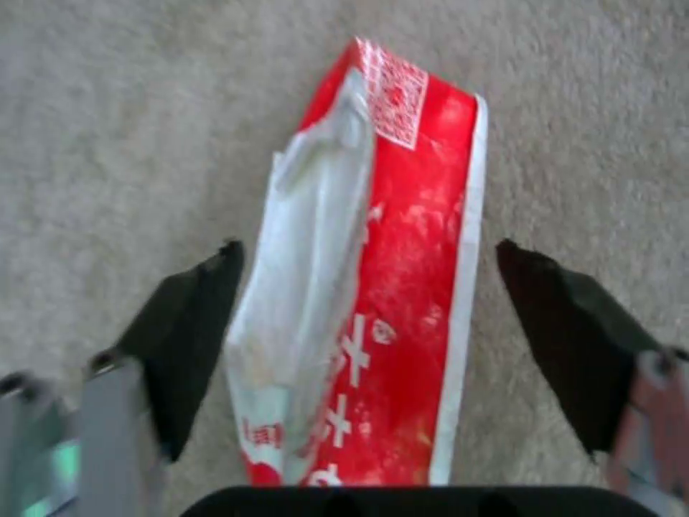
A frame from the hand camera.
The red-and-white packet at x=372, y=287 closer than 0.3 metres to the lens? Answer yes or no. yes
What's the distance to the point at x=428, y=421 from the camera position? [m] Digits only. 0.131
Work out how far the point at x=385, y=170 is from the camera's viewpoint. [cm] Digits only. 14.1
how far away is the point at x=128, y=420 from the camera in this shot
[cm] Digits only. 6.5
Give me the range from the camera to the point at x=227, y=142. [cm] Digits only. 16.8
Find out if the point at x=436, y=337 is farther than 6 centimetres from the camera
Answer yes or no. yes
